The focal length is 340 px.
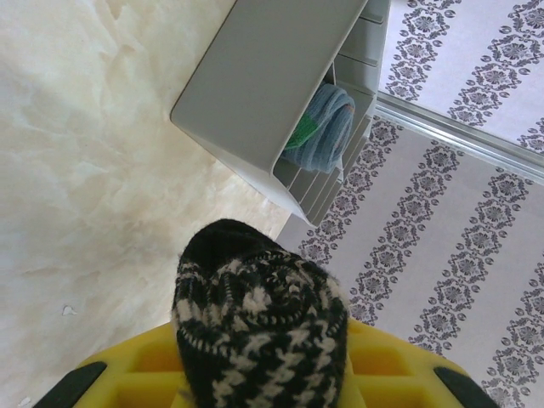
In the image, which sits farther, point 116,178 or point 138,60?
point 116,178

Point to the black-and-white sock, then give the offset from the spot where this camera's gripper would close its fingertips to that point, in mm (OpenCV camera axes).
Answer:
(259, 323), offset (-2, -14, -36)

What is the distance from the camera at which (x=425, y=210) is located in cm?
67.9

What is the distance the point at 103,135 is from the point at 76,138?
16 mm

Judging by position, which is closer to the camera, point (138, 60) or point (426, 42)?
point (138, 60)

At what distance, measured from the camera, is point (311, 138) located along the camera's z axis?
21.1 cm

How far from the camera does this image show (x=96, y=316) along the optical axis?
0.826 ft

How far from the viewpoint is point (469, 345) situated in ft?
1.97

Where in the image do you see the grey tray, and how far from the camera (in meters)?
(256, 77), 0.199 meters

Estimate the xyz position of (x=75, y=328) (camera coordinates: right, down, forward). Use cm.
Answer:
(-13.7, 8.7, 23.6)

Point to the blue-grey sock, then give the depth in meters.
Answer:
(322, 128), 0.210 meters

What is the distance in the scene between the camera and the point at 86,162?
0.18 m

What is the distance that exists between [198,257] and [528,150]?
78.1 centimetres

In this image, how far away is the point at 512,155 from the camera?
2.126ft

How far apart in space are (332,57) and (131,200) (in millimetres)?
155

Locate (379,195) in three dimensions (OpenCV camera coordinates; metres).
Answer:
(0.238, -0.025, 0.704)

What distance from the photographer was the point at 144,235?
0.842 feet

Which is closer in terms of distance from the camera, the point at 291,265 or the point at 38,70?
the point at 291,265

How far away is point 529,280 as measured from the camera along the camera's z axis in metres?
0.61

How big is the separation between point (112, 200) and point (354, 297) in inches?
21.98
